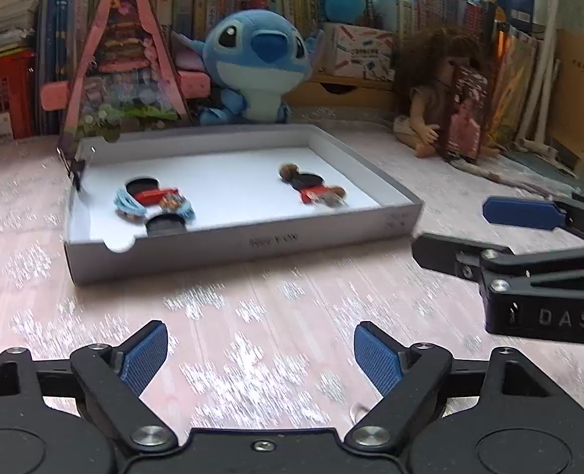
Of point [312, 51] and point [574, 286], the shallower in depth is point [574, 286].
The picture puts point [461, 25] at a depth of 678 millimeters.
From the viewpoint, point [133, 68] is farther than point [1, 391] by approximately 338 millimeters.
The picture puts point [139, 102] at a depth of 430 millimeters.
